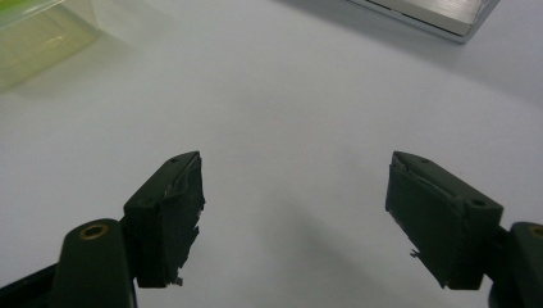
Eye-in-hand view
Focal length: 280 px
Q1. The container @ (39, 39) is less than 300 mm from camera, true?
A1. Yes

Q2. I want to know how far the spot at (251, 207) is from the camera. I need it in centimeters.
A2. 15.0 cm

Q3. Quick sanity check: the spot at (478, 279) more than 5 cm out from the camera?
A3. Yes

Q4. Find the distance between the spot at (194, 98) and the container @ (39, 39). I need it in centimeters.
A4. 10.8 cm

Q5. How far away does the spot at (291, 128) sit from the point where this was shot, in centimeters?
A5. 17.8 cm

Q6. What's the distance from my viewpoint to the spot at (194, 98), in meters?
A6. 0.186 m

